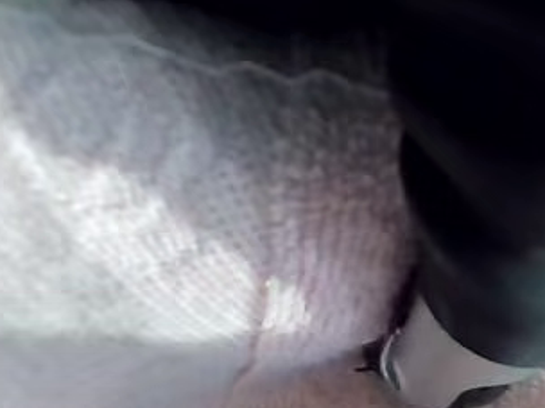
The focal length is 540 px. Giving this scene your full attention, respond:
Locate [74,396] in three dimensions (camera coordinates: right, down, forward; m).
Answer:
(-0.045, 0.045, 0.128)

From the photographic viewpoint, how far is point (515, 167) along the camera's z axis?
0.197 ft

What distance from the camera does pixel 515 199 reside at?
6.2 cm

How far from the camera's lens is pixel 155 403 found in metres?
0.12

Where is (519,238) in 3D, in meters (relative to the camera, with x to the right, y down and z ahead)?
(0.032, 0.004, 0.065)

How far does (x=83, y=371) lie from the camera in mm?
127

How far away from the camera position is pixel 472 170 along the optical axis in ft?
0.21

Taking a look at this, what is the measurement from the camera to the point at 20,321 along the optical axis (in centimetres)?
13.0

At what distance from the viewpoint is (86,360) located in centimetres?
12.7

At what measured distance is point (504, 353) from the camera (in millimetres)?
69

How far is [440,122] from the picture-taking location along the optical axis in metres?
0.07
